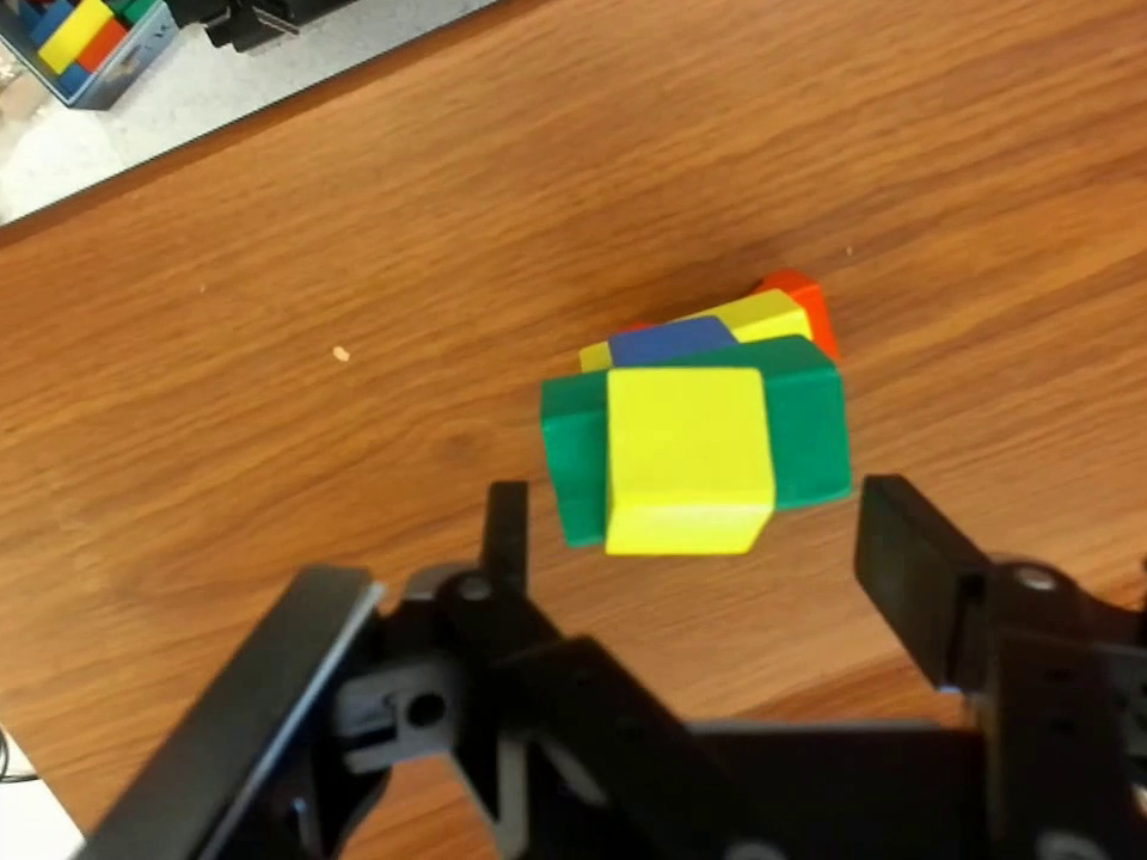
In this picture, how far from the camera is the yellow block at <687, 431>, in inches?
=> 6.5 in
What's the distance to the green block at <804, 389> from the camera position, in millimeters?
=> 170 mm
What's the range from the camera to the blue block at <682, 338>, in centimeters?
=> 21.1 cm
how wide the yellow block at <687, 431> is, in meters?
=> 0.030 m
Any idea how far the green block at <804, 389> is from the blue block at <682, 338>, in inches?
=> 1.9 in
